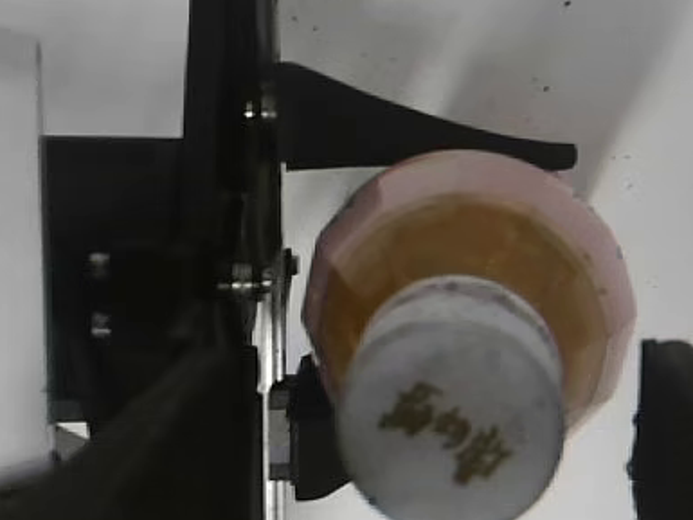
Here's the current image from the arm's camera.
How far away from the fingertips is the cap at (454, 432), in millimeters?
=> 19 mm
